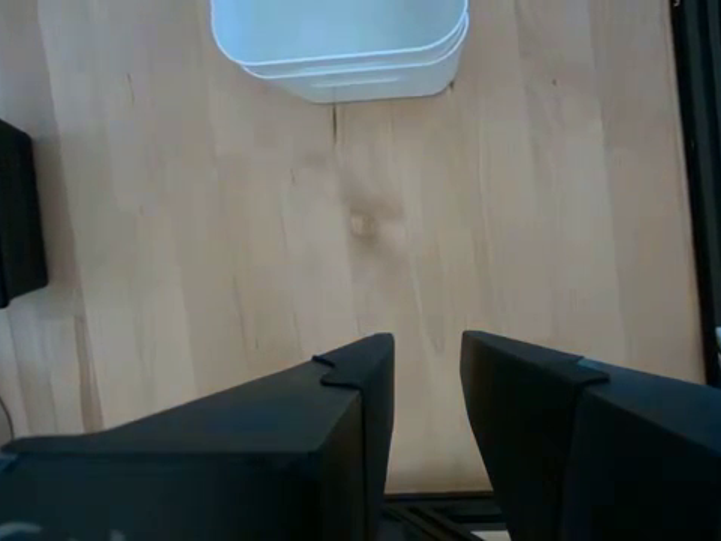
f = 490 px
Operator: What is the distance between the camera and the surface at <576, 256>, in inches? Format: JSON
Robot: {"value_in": 13.4}
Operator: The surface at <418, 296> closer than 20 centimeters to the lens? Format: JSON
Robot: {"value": false}
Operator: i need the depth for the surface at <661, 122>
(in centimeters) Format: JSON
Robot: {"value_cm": 33.3}
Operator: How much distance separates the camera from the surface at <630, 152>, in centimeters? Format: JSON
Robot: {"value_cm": 33.6}
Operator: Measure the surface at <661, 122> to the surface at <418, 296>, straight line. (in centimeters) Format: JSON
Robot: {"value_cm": 21.1}
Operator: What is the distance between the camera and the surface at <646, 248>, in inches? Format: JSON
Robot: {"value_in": 13.2}
